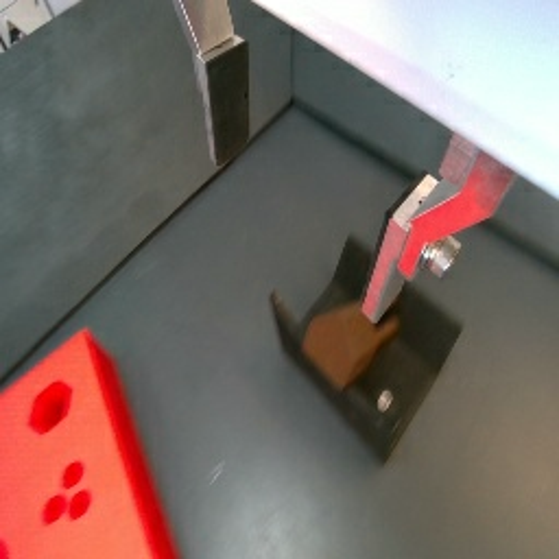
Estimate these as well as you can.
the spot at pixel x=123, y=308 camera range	394mm
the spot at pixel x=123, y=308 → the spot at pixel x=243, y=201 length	174mm
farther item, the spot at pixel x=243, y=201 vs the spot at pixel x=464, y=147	the spot at pixel x=243, y=201
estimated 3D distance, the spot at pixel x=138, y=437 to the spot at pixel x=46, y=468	74mm
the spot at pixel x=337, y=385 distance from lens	247mm
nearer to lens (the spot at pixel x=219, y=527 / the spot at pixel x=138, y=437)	the spot at pixel x=219, y=527
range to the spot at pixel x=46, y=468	272mm
